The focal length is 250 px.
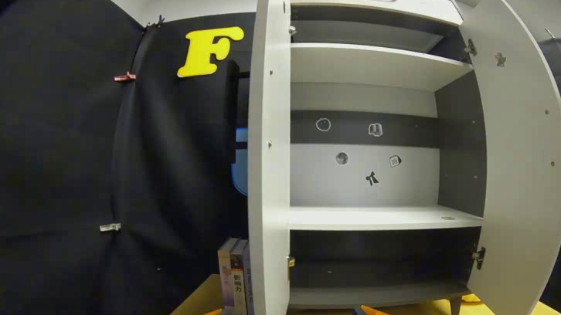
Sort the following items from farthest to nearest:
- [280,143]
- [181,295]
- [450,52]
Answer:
1. [181,295]
2. [450,52]
3. [280,143]

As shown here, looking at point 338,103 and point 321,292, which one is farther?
point 338,103

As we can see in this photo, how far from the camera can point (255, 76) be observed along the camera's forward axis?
0.841 ft

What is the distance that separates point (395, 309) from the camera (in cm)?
53.1

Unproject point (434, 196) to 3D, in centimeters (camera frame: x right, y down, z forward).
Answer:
(51.1, 12.8, 69.6)

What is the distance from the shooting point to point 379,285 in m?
0.483

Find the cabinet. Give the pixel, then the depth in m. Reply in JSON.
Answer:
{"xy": [375, 147], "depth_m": 0.733}

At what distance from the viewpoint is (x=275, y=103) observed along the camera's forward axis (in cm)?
31.5

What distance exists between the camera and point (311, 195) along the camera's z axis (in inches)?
29.02

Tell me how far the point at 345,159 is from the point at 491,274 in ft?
1.803

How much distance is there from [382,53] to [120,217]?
1.109 m

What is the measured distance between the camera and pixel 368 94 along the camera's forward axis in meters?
0.751

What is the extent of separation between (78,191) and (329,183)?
0.872m

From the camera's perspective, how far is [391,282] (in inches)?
19.32

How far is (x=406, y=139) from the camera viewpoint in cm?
72.6

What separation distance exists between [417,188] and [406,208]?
11.8cm

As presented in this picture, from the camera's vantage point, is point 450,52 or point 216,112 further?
point 216,112

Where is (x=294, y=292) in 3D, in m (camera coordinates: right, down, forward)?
(0.028, 0.338, 0.469)
